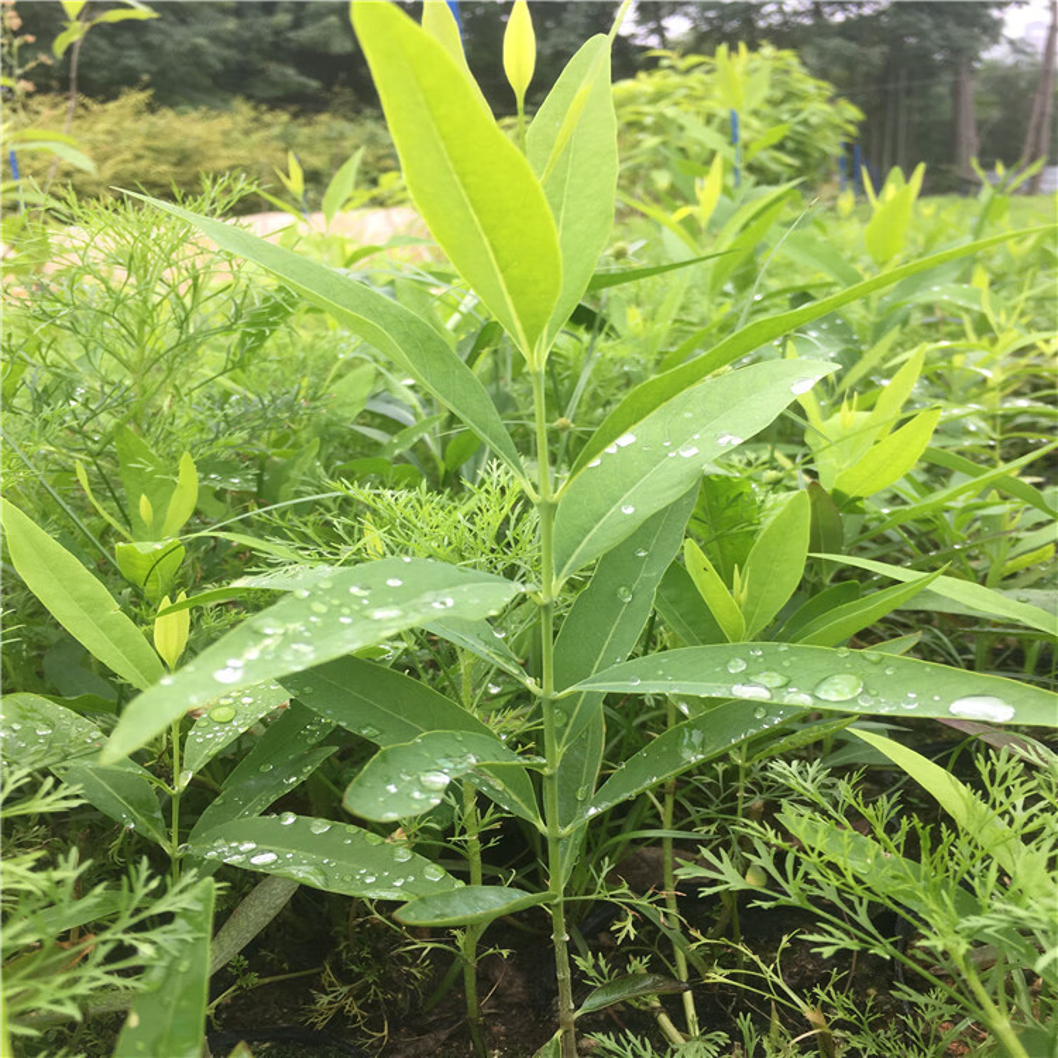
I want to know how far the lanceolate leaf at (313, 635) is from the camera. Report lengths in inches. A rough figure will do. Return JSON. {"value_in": 11}
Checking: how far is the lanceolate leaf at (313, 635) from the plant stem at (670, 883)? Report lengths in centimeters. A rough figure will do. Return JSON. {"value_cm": 13}
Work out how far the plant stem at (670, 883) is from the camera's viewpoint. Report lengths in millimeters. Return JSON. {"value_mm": 339}
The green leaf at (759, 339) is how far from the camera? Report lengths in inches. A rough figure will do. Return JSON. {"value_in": 12}
